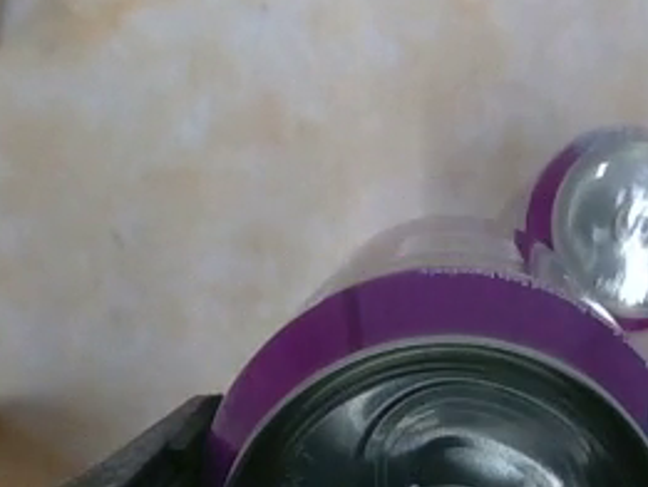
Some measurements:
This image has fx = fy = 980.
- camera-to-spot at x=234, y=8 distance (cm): 41.3
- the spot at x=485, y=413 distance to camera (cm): 11.0
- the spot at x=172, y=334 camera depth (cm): 40.1
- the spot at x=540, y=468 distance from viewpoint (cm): 11.0
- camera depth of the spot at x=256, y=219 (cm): 40.4
